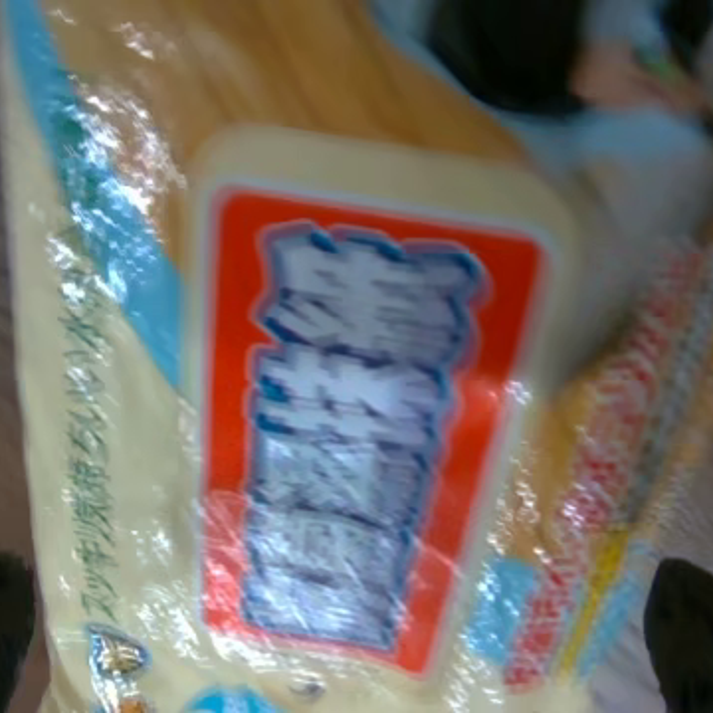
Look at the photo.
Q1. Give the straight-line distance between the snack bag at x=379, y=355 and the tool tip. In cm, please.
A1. 3.6

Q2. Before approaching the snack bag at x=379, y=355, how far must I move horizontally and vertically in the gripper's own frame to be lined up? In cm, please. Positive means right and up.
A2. [0.6, 3.4]

